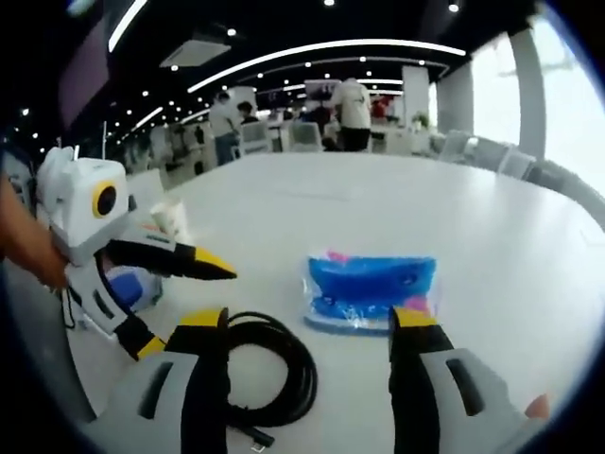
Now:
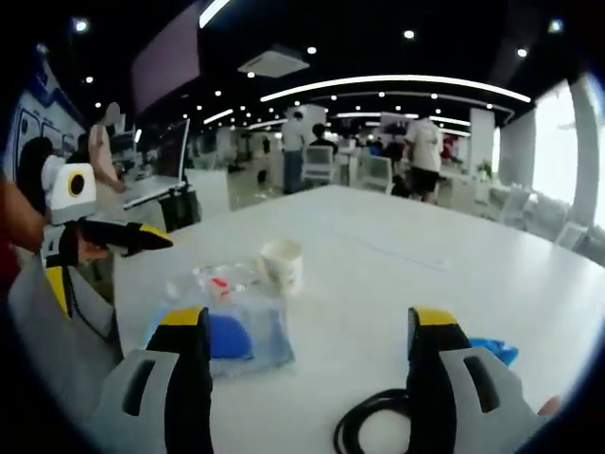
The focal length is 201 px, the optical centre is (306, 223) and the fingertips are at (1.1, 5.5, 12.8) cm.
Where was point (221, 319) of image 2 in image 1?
[126, 277]
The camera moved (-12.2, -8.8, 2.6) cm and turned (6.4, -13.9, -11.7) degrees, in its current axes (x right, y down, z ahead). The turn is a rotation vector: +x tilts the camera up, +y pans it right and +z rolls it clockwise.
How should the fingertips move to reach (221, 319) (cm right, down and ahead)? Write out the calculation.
Match in image 1: (126, 277)
Lens distortion: too large to triangulate
Depth by eye ≈ 25.2 cm
Right of the camera ≈ -12.5 cm
Down from the camera ≈ 14.1 cm
From the fingertips = (right, down, depth) - fingertips = (-12.5, 14.1, 25.2) - (1.1, 5.5, 12.8) = (-13.6, 8.6, 12.4) cm
Between the fingers? no
